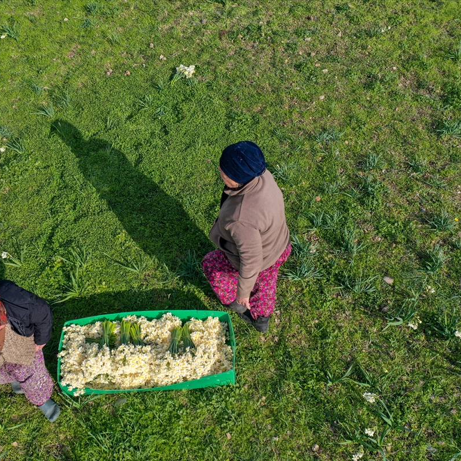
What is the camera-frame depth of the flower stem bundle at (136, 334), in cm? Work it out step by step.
Edge pixels: (132, 323), (138, 345)
Actual size across the view ≈ 21.2 cm
Apparent size = √((138 - 132)² + (345 - 323)²) = 23 px
Focal length ≈ 400 px
Distance from the camera = focal length × actual size / apparent size = 400 × 21.2 / 23 = 368.7 cm
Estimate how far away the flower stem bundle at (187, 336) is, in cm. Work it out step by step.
Edge pixels: (183, 324), (191, 348)
Actual size across the view ≈ 23.0 cm
Apparent size = √((191 - 183)² + (348 - 324)²) = 25 px
Distance from the camera = focal length × actual size / apparent size = 400 × 23.0 / 25 = 368.0 cm
